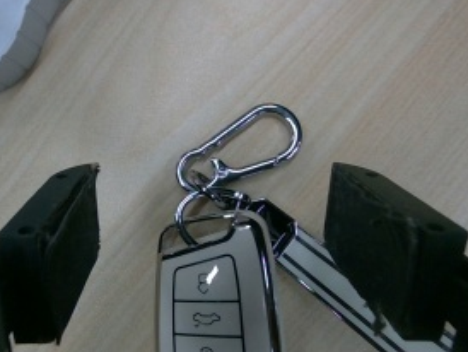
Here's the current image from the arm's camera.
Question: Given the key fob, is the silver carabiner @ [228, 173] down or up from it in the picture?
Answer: up

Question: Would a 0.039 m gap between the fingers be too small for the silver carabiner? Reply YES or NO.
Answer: NO.

